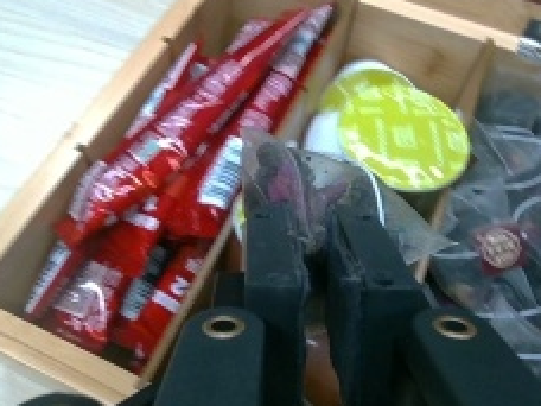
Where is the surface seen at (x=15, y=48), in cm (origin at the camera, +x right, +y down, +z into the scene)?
(-16.8, -10.2, 33.7)

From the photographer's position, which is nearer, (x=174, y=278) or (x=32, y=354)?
(x=32, y=354)

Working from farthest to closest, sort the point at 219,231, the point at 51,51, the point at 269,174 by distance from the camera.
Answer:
the point at 51,51 → the point at 219,231 → the point at 269,174

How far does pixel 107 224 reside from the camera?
0.633 ft

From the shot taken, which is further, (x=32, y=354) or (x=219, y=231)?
(x=219, y=231)

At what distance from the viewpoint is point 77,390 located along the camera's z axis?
0.521ft

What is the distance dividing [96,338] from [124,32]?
0.752 ft

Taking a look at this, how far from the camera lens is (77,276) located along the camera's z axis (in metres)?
0.206

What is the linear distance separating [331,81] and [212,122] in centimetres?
8.3

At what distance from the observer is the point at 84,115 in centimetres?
21.5

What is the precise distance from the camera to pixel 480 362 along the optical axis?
0.212 feet

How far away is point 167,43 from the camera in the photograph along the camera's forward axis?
0.797ft

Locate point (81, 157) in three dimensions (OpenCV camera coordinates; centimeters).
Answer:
(-7.6, -1.8, 20.6)

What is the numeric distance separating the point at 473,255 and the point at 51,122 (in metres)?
0.245

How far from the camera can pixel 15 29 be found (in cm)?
34.6

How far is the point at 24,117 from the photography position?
0.308 meters

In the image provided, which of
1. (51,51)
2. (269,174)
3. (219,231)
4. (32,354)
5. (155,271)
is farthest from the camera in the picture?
(51,51)

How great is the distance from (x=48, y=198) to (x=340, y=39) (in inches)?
6.42

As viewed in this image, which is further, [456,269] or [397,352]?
[456,269]

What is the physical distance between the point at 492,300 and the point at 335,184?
0.112 meters

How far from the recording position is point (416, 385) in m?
0.072

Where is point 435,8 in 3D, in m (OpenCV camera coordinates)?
(0.084, -0.099, 0.264)
